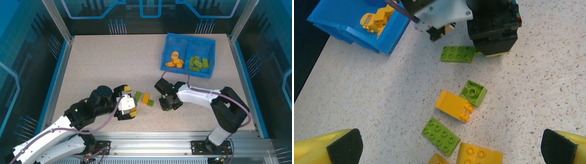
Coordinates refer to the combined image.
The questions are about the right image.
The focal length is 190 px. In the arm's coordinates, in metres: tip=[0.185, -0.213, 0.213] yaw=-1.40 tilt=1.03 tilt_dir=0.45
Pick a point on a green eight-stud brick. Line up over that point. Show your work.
Green eight-stud brick: at (441, 136)
Spot straight below the gripper: (513, 160)
Offset right in the picture: about -0.106 m
Offset up in the picture: about 0.037 m
Picture right, in the arm's axes = (cos(yaw), sin(yaw)) = (cos(-1.40), sin(-1.40)) = (0.170, -0.985)
Picture up, in the arm's axes = (-sin(yaw), cos(yaw)) = (0.985, 0.170)
Move = offset right * picture right + offset up * picture up = -0.106 * (0.170, -0.985) + 0.037 * (0.985, 0.170) = (0.018, 0.111) m
New position = tip + move = (0.185, -0.213) + (0.018, 0.111) = (0.203, -0.102) m
Length of the move = sqrt(0.018^2 + 0.111^2) = 0.112 m
Lined up already (within 0.02 m)? 0.112 >= 0.02, so no
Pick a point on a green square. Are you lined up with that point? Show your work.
Green square: at (473, 93)
Spot straight below the gripper: (513, 160)
Offset right in the picture: about -0.048 m
Offset up in the picture: about 0.101 m
Picture right, in the arm's axes = (cos(yaw), sin(yaw)) = (cos(-1.40), sin(-1.40)) = (0.170, -0.985)
Picture up, in the arm's axes = (-sin(yaw), cos(yaw)) = (0.985, 0.170)
Move = offset right * picture right + offset up * picture up = -0.048 * (0.170, -0.985) + 0.101 * (0.985, 0.170) = (0.091, 0.064) m
New position = tip + move = (0.185, -0.213) + (0.091, 0.064) = (0.276, -0.149) m
Length of the move = sqrt(0.091^2 + 0.064^2) = 0.111 m
Lined up (within 0.02 m)? 0.111 >= 0.02, so no
